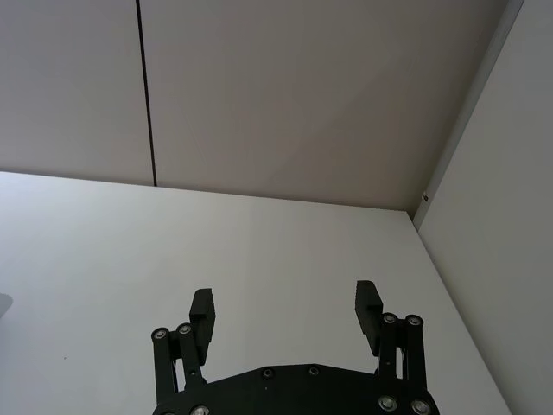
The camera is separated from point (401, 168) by 519 mm.
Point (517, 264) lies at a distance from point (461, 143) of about 170 mm.
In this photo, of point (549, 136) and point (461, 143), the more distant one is point (461, 143).
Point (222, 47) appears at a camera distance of 428 mm.
